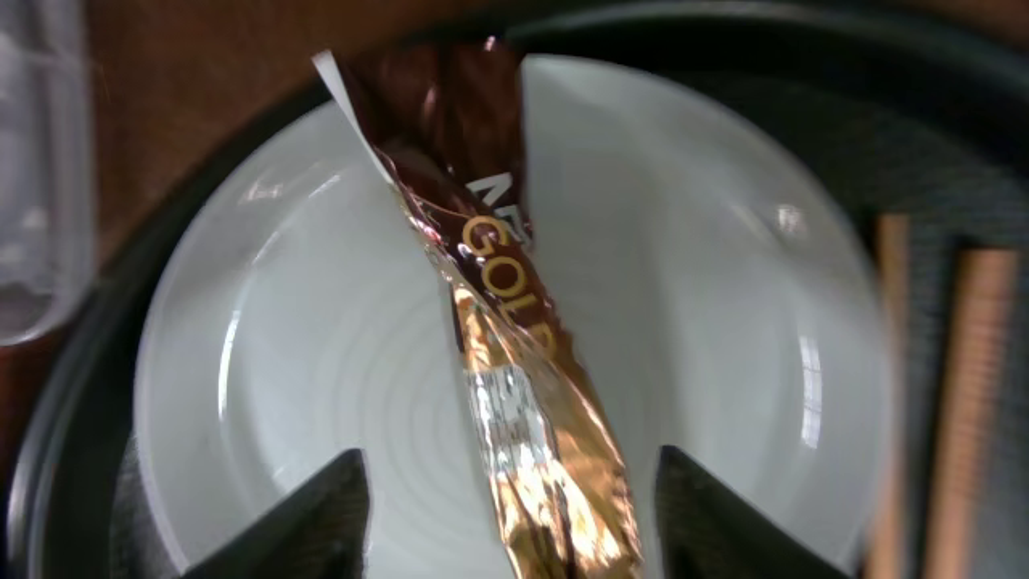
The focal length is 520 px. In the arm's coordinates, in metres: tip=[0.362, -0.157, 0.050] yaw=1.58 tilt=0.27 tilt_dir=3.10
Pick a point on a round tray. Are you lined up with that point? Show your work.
Round tray: pixel (888, 95)
Where the gripper would land: (510, 440)
Gap right in the image ≈ 0.094 m
Gap up in the image ≈ 0.075 m
Image right, in the arm's axes = (cos(yaw), sin(yaw)) = (cos(1.58), sin(1.58)) = (-0.009, 1.000)
Image up, in the arm's axes = (-sin(yaw), cos(yaw)) = (-1.000, -0.009)
Move = gap right × image right + gap up × image up = 0.094 × (-0.009, 1.000) + 0.075 × (-1.000, -0.009) = (-0.076, 0.093) m
New position = tip + move = (0.362, -0.157) + (-0.076, 0.093) = (0.286, -0.064) m
Distance to move = √((-0.076)² + 0.093²) = 0.120 m
Lined up (within 0.02 m)? 0.120 ≥ 0.02, so no
